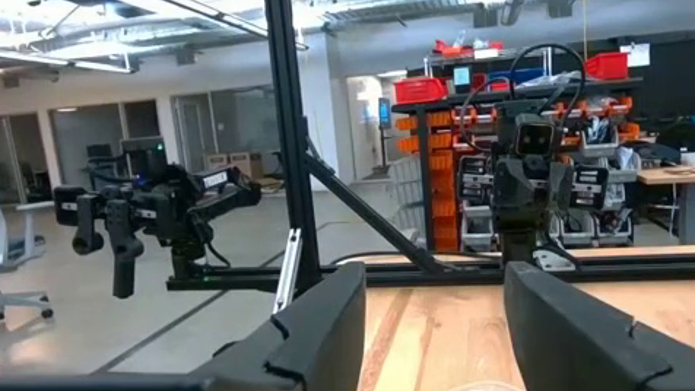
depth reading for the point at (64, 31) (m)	5.57
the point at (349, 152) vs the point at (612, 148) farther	point at (349, 152)
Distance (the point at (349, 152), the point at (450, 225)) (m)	3.32
